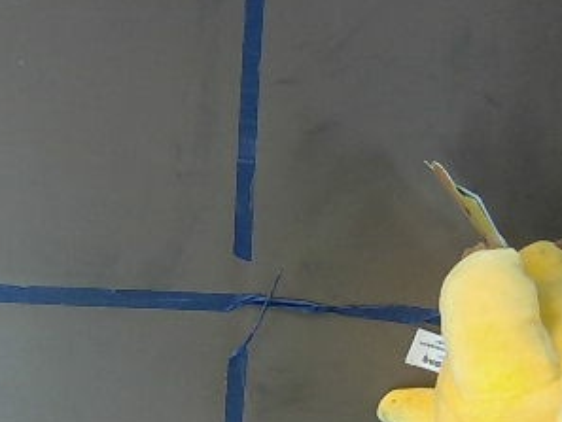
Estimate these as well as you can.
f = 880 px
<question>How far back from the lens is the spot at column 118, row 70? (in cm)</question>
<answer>About 47 cm.</answer>
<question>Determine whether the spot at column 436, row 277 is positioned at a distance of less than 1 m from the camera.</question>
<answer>yes</answer>
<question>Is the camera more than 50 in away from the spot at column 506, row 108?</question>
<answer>no</answer>
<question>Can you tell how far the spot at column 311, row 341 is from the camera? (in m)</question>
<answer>Estimated at 0.48 m.</answer>
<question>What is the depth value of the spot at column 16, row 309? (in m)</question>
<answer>Roughly 0.46 m.</answer>
